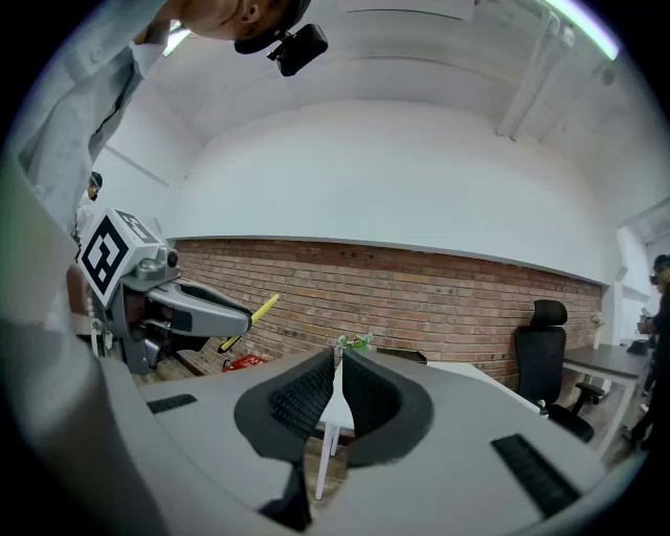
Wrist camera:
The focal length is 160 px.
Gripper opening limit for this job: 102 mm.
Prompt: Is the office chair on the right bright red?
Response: No, it's black.

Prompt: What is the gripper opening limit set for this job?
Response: 102 mm

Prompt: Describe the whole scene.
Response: Two dark gripper fingers are in the foreground, and a grey gripper device with a black-and-white marker cube is on the left, near a person in light clothing wearing a dark cap. Behind them is a wall with red brick below and white above. A black office chair and a desk stand on the right, with another person at the edge of the view.

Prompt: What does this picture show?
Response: It is a fisheye view past dark gripper fingers into a white room with a brick lower wall, with another gripper device holding a yellow object on the left.

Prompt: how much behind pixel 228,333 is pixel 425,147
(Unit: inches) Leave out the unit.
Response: 31.2

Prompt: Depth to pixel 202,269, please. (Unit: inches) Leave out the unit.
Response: 56.1

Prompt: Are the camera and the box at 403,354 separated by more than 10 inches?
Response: Yes

